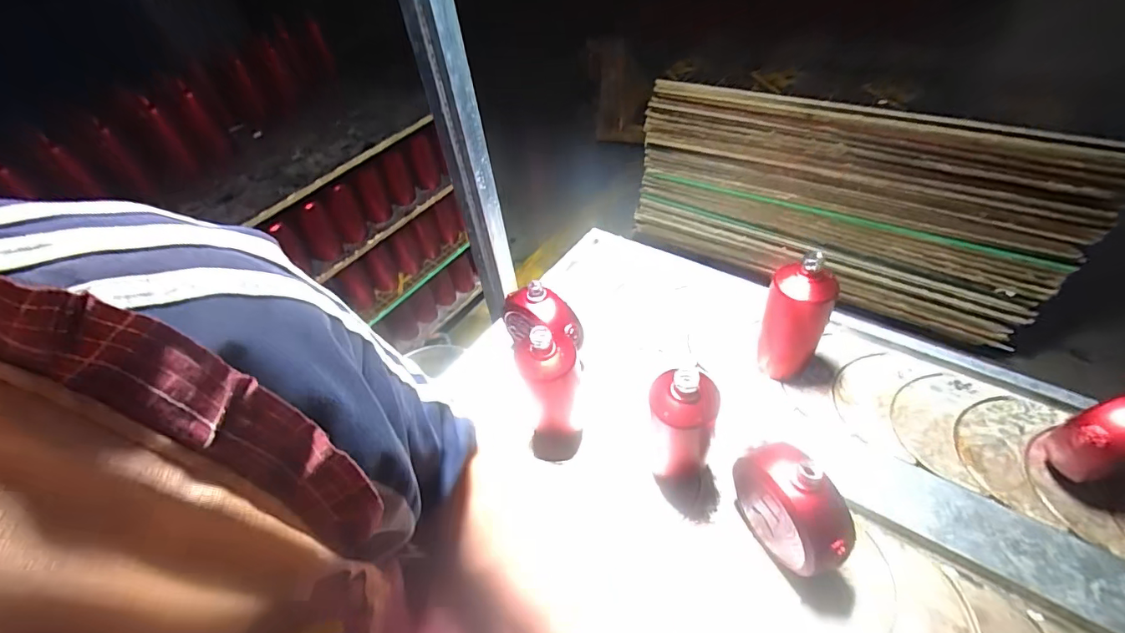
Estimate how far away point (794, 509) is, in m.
0.521
